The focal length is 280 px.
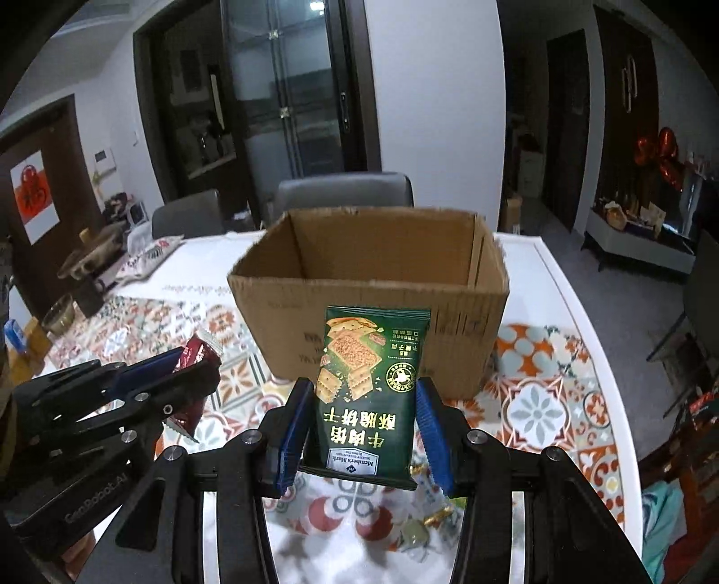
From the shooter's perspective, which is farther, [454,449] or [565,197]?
[565,197]

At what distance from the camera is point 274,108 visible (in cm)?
115.7

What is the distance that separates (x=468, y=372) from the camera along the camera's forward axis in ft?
0.769

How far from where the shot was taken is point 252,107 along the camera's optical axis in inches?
45.54

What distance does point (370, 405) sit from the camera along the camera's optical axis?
4.26 inches

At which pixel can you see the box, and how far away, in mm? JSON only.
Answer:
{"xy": [369, 288], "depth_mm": 192}

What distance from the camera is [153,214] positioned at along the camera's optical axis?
2.649 feet

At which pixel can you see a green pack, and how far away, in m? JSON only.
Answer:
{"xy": [371, 391], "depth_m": 0.111}

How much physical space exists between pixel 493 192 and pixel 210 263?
1253mm

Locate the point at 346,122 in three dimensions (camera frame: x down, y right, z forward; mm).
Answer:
(-934, -86, 1159)

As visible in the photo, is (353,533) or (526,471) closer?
(526,471)

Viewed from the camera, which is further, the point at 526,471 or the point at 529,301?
the point at 529,301

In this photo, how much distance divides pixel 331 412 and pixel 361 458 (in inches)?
0.89

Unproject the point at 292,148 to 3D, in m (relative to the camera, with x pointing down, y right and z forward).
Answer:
(-0.894, -0.395, 1.317)

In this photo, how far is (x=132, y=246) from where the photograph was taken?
58.1 centimetres

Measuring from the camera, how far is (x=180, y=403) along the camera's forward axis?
0.097m

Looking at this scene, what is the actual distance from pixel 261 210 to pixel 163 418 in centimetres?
178.4

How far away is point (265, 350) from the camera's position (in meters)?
0.281

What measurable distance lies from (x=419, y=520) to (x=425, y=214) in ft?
1.016
